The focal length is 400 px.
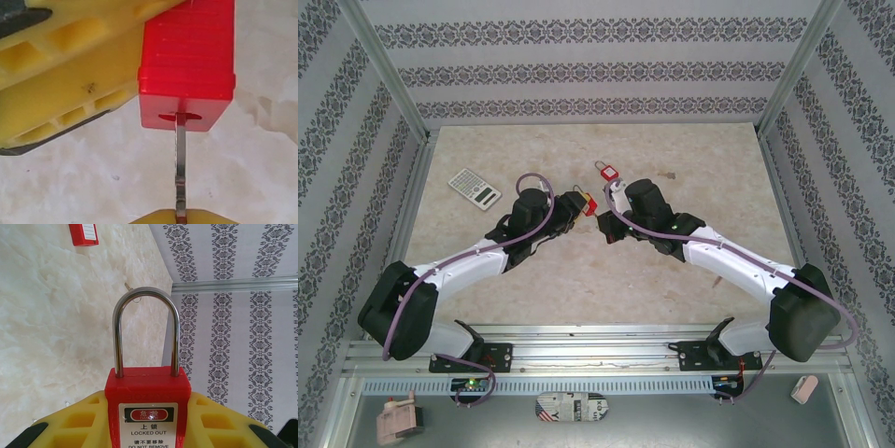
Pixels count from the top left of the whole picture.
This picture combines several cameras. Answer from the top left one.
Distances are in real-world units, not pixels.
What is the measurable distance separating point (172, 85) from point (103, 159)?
0.23 meters

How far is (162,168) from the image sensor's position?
0.29 meters

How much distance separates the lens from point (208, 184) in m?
0.27

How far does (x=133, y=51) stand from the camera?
112 mm

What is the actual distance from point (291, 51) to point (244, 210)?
114 mm

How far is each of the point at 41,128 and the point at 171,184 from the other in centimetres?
16.9

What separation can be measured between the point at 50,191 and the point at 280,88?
0.19 meters

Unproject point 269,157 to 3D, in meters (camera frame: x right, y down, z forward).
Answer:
(0.079, 0.029, 0.260)

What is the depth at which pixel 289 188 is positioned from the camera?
9.79 inches

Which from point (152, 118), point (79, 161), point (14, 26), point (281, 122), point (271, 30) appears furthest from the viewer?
point (79, 161)

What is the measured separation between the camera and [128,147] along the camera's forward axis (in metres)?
0.30

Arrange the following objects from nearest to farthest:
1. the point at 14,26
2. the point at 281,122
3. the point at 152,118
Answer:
the point at 14,26, the point at 152,118, the point at 281,122

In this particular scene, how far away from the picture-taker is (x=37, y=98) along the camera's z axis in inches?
4.54

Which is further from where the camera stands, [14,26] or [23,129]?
[23,129]

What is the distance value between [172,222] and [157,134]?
0.21 metres

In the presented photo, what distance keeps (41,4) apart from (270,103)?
0.747 ft

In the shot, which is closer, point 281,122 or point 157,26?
point 157,26

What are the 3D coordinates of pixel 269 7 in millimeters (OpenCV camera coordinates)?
(91, -79, 292)

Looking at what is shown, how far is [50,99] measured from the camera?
0.12 meters

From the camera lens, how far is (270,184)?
0.26 metres

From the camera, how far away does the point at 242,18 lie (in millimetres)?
298

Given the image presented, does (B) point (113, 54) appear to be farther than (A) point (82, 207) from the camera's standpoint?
No

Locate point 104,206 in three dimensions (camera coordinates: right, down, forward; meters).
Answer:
(-0.032, 0.068, 0.299)
